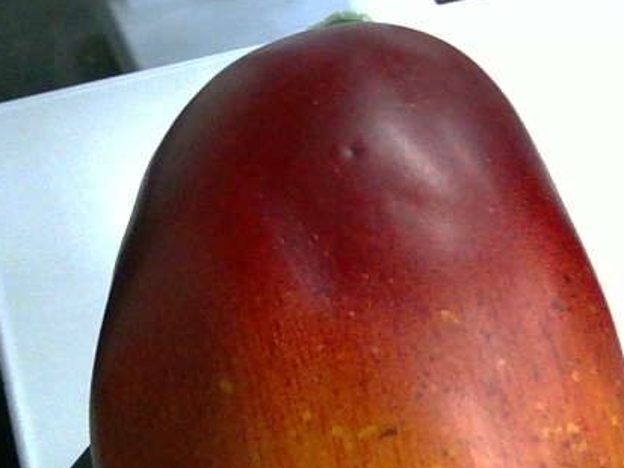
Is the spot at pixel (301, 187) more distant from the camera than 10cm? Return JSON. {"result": false}
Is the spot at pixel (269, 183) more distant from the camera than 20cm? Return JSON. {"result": false}
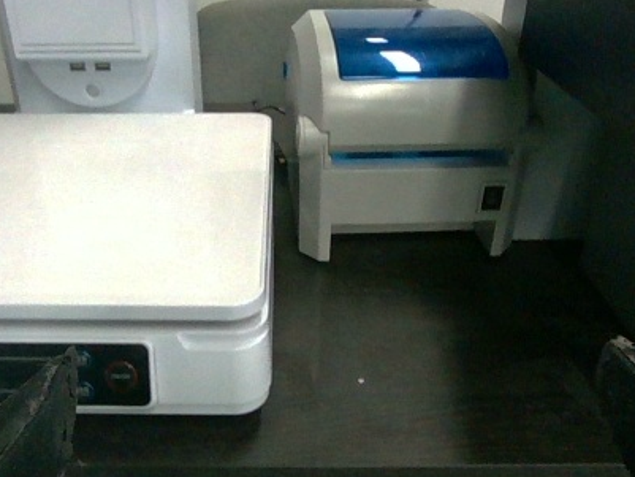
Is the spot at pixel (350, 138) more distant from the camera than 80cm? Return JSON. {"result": false}
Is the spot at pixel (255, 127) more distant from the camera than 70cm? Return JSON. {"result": false}
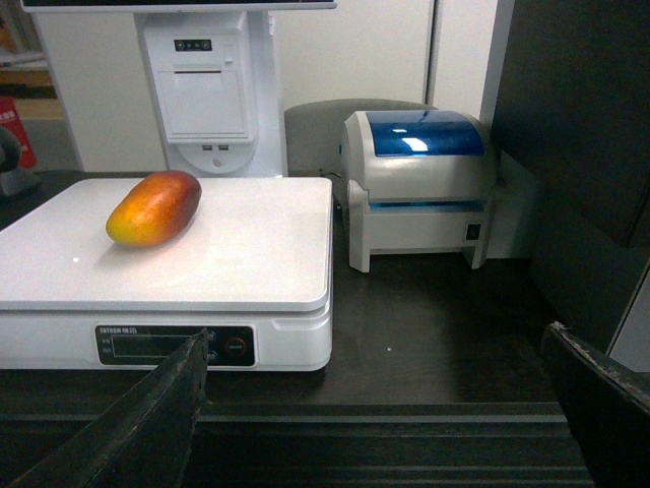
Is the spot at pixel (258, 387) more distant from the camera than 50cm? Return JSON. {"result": false}
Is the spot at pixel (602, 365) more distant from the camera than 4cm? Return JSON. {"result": true}
